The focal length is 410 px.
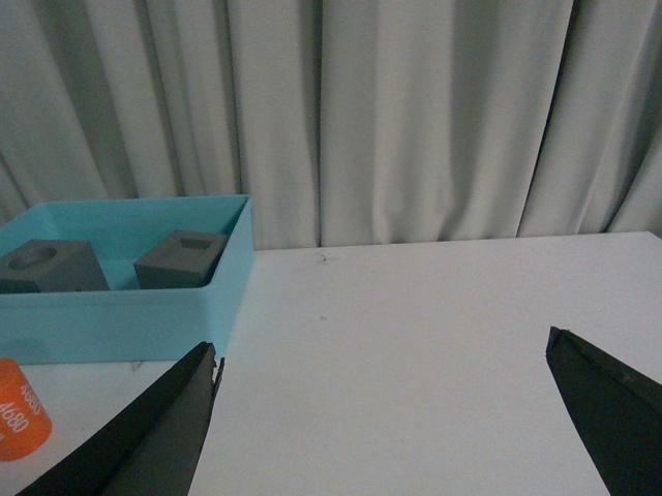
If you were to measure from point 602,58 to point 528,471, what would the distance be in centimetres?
48.5

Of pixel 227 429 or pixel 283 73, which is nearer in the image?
pixel 227 429

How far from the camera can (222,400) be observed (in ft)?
1.352

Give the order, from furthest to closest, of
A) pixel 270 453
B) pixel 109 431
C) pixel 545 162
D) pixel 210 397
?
pixel 545 162
pixel 270 453
pixel 210 397
pixel 109 431

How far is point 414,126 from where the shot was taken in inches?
22.41

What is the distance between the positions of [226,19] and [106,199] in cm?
30.6

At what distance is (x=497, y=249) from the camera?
0.649 meters

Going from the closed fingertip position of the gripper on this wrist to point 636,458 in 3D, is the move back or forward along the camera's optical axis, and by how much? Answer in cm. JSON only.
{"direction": "back", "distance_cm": 2.5}

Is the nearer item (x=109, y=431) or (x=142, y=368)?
(x=109, y=431)

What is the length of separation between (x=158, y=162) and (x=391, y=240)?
0.372 m

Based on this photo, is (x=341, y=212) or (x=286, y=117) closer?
(x=286, y=117)

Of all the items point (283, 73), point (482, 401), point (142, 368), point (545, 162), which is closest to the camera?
point (482, 401)

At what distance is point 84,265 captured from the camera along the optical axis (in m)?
0.514

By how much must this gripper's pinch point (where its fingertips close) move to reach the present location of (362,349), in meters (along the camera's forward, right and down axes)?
(0.368, 0.027, 0.088)

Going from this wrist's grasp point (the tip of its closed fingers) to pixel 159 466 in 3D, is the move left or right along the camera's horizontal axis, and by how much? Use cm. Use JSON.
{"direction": "left", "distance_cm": 3.9}

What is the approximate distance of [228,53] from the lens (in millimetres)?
508

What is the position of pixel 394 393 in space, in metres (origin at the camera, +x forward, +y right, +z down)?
(0.416, 0.063, 0.142)

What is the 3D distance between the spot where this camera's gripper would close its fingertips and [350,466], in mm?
297

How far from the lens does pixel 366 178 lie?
59.6 cm

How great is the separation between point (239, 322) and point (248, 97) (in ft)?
0.935

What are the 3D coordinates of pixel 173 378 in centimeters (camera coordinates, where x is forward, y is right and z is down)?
(8.3, -3.2, 2.6)

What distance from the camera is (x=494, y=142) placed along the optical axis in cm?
57.3

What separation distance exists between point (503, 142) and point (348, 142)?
0.218 metres

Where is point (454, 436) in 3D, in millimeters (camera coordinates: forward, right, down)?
(371, 111, 167)

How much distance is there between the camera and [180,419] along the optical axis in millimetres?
81

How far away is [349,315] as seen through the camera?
52.1 cm

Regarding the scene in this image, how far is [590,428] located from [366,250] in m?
0.570
